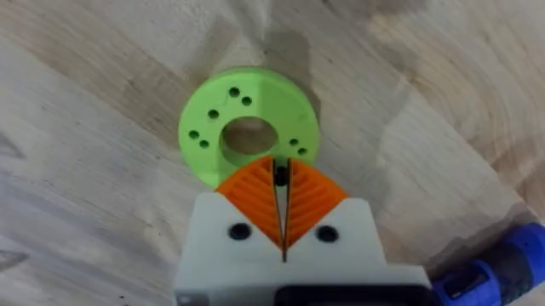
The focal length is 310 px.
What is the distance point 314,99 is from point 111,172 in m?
0.154

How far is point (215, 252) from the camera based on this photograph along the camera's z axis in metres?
0.126

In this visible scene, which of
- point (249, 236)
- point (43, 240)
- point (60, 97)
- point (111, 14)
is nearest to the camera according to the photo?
point (249, 236)

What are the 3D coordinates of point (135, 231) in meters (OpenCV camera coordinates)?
(-0.115, 0.068, 0.254)

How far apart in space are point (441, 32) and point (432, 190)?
0.387 feet

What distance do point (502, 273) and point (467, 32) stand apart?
0.187 m

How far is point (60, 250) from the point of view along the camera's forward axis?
0.262 meters

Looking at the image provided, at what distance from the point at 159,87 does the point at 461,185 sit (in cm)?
23.0

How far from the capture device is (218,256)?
0.407 ft

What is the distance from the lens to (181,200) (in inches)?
9.42

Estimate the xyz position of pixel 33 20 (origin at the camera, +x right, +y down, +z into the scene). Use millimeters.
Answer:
(-138, -73, 176)

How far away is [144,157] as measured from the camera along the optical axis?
0.221 m

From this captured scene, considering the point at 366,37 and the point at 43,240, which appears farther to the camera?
the point at 43,240

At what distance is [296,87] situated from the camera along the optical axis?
185 mm

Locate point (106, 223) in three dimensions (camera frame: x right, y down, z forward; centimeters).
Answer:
(-13.5, 6.0, 24.9)

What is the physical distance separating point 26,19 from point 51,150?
0.281 ft

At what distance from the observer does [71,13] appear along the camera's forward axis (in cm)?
17.5

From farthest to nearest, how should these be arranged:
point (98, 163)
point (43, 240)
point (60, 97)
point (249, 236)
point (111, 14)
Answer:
1. point (43, 240)
2. point (98, 163)
3. point (60, 97)
4. point (111, 14)
5. point (249, 236)

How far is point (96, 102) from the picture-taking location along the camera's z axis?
0.657ft

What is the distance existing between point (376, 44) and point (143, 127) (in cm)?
15.9

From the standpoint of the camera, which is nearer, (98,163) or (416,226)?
(98,163)

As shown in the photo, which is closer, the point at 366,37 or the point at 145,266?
the point at 366,37

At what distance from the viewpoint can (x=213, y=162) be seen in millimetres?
202
